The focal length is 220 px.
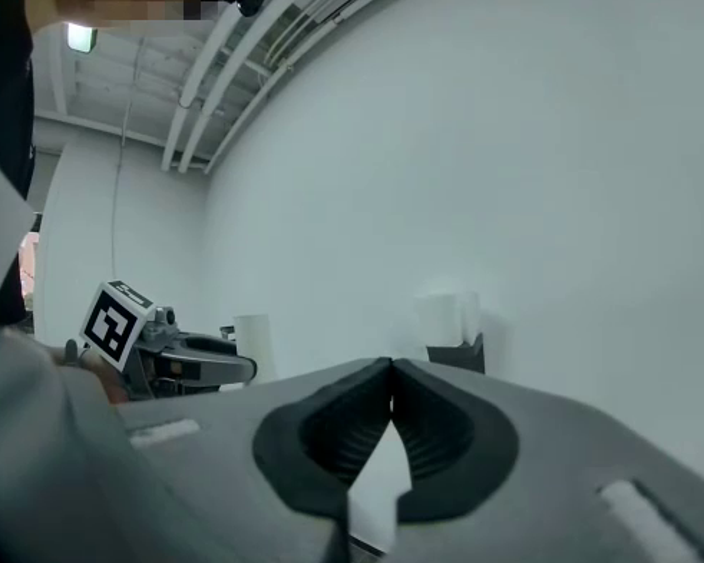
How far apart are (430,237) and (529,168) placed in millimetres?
261

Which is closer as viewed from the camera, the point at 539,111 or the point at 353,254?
the point at 539,111

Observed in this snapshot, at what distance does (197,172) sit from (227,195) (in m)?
1.046

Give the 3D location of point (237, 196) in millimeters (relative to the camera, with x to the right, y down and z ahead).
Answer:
(-783, -541, 1326)

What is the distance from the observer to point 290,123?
92.8cm

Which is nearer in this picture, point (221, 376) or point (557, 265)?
point (221, 376)

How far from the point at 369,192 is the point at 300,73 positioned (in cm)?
106.8

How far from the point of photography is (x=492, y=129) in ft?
1.135

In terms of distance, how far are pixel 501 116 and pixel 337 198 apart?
52.0 centimetres

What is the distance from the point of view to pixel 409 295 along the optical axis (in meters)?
0.505

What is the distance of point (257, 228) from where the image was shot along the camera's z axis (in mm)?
1068

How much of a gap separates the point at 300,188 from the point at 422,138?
1.724 feet

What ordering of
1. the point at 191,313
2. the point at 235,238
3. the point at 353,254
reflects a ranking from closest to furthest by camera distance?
1. the point at 353,254
2. the point at 235,238
3. the point at 191,313

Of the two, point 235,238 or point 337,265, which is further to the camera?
point 235,238

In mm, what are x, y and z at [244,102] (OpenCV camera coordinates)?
(-1041, -1563, 1505)

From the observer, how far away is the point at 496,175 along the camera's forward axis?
35.4cm

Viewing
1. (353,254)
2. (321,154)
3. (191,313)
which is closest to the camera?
(353,254)

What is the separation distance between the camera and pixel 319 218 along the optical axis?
733 millimetres

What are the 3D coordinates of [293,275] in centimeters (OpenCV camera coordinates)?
(-22.5, -2.0, 83.1)

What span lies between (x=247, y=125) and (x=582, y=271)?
2052mm

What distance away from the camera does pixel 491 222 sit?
371mm

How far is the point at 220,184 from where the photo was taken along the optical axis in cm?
168.4

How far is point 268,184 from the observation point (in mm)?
1019
